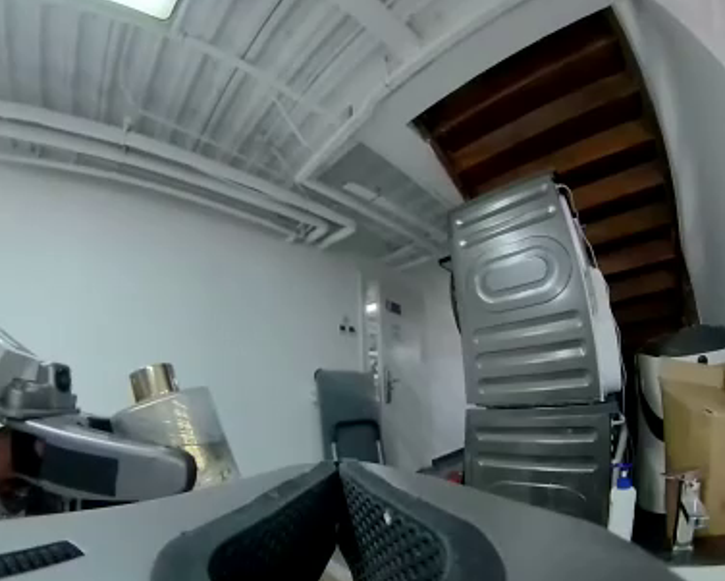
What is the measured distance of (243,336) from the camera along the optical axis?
6.183 feet

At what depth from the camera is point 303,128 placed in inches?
70.76

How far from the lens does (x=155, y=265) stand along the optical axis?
1.590m

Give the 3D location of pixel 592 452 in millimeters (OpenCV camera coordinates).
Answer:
(712, 467, 683)

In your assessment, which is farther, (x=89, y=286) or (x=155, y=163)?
(x=155, y=163)

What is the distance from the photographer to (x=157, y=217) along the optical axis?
5.525 ft

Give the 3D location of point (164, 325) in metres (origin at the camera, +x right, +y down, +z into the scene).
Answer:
(-1.204, 0.194, 1.531)

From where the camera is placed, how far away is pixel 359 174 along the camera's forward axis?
2265 mm

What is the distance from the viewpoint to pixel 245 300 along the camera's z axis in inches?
78.17

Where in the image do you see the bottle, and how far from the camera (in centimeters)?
(170,421), 12.7 centimeters

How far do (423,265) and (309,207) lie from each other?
1.893 m

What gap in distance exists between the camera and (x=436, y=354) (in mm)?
3334

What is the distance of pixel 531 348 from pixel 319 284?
1891 mm

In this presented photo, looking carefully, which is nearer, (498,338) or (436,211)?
(498,338)

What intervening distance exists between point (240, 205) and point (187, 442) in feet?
7.336

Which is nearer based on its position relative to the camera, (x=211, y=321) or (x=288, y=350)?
(x=211, y=321)

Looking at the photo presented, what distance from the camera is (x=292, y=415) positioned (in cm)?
195.6

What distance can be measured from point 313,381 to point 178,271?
1.286 meters
